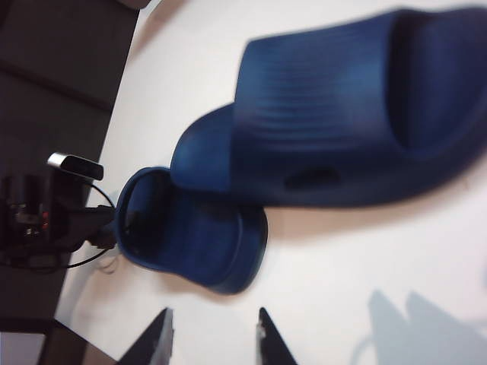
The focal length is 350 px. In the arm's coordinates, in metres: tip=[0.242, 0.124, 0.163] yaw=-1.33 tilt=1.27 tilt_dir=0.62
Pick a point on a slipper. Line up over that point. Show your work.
Slipper: at (361, 113)
Going straight down, the gripper lands at: (447, 354)
Offset right in the picture ~ 0.013 m (measured in the arm's xy plane; from this camera angle, the point appears left of the landing spot)
Offset up in the picture ~ 0.111 m
Picture right, in the arm's axes = (cos(yaw), sin(yaw)) = (cos(-1.33), sin(-1.33)) = (0.238, -0.971)
Picture up, in the arm's axes = (-sin(yaw), cos(yaw)) = (0.971, 0.238)
Move = offset right * picture right + offset up * picture up = 0.013 * (0.238, -0.971) + 0.111 * (0.971, 0.238) = (0.111, 0.014) m
Target = tip + move = (0.242, 0.124) + (0.111, 0.014) = (0.353, 0.138) m
Distance to move = sqrt(0.111**2 + 0.014**2) = 0.112 m
Lined up before moving (within 0.02 m)? 0.112 >= 0.02, so no
